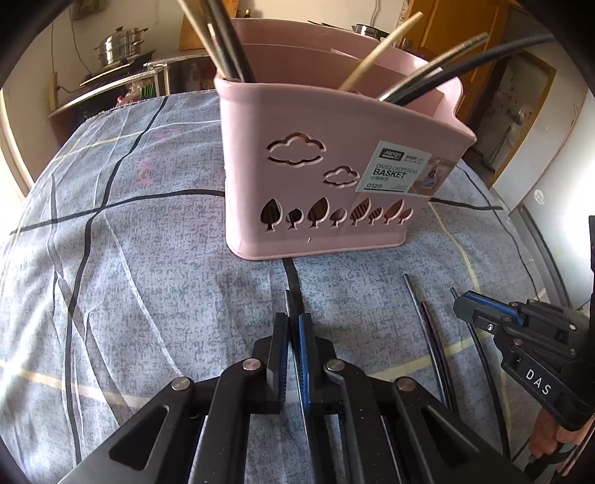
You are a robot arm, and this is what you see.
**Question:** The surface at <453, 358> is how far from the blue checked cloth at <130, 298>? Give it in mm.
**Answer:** 226 mm

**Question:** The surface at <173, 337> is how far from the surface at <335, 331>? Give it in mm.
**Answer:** 95 mm

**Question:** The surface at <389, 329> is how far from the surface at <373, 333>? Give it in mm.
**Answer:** 12 mm

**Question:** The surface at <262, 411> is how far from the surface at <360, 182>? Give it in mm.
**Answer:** 114 mm

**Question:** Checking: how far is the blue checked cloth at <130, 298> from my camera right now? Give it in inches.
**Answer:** 4.6 in

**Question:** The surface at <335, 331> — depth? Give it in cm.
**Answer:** 12.9 cm

